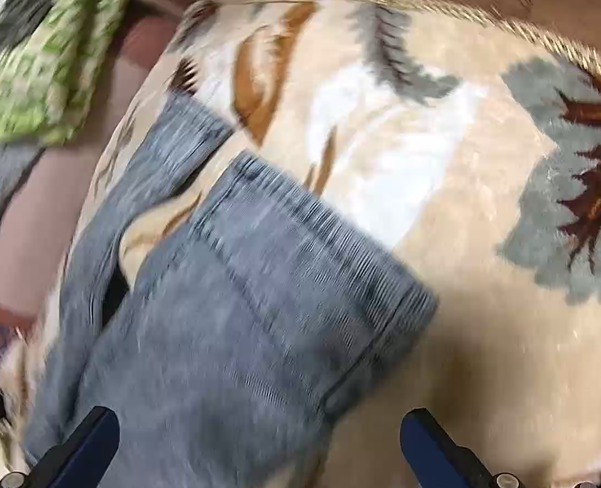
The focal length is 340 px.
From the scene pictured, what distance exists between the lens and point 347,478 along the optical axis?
121mm

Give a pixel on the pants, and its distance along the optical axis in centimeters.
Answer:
[228,339], 17.5 centimeters

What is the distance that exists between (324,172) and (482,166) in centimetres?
8.8

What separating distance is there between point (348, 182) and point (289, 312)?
0.074 metres

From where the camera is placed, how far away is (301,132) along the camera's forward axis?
21.4 centimetres

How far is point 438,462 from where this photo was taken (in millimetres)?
74

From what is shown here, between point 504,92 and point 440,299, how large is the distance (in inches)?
4.27

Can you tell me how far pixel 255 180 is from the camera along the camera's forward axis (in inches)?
8.37

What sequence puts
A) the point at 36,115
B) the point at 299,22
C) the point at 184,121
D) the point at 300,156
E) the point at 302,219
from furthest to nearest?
the point at 36,115 > the point at 184,121 > the point at 299,22 > the point at 300,156 > the point at 302,219

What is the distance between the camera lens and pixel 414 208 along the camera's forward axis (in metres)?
0.146

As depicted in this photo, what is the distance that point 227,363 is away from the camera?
0.170m

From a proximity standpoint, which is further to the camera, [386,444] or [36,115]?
[36,115]

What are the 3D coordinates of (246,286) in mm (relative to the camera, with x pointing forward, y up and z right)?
(180, -23, -29)

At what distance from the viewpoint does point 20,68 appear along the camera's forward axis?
1.170ft

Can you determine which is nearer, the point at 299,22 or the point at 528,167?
the point at 528,167

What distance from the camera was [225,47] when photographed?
34.2 cm

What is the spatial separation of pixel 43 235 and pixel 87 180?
0.158 meters

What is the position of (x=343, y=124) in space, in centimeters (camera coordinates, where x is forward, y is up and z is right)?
(19.0, 7.1, 2.6)
